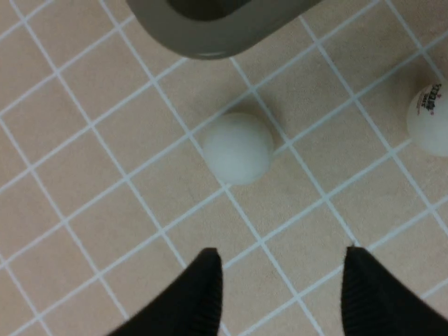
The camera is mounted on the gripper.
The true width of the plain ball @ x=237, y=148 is 0.04m.
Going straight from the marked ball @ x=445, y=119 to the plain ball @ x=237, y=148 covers 0.11m.
